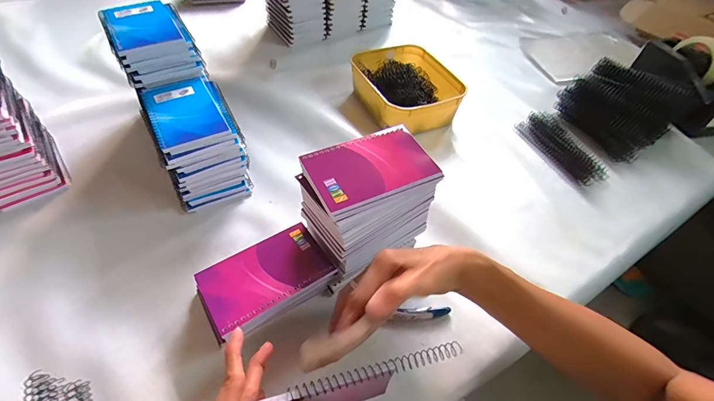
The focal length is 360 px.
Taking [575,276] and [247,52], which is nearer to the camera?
[575,276]

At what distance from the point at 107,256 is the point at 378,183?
0.355 meters

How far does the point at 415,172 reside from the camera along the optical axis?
37.4 centimetres

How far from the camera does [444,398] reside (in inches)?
14.03

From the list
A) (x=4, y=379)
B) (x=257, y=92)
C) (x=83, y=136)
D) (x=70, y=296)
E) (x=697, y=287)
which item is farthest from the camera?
(x=697, y=287)

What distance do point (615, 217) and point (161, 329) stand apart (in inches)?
25.11

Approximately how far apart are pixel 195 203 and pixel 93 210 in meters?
0.136

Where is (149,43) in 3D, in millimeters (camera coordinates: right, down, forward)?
(-267, -202, 458)

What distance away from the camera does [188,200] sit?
0.487 m

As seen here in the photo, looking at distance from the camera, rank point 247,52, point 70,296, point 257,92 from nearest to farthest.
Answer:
point 70,296, point 257,92, point 247,52

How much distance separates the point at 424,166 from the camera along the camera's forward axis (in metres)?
0.381

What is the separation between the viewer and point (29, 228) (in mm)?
466

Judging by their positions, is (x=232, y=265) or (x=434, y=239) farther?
(x=434, y=239)

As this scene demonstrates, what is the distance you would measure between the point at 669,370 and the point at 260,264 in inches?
15.88

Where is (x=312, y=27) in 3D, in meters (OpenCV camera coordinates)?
(-0.103, -0.397, 0.819)

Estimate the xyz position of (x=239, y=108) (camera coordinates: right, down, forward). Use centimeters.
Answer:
(-21.2, -16.6, 64.3)

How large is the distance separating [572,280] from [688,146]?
1.447 feet

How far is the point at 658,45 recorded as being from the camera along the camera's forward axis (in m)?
0.731

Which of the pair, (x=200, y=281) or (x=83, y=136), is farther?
(x=83, y=136)

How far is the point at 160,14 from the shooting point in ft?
1.661

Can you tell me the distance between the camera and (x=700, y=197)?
0.567m

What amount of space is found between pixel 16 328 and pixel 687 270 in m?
1.867

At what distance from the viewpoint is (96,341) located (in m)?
0.379
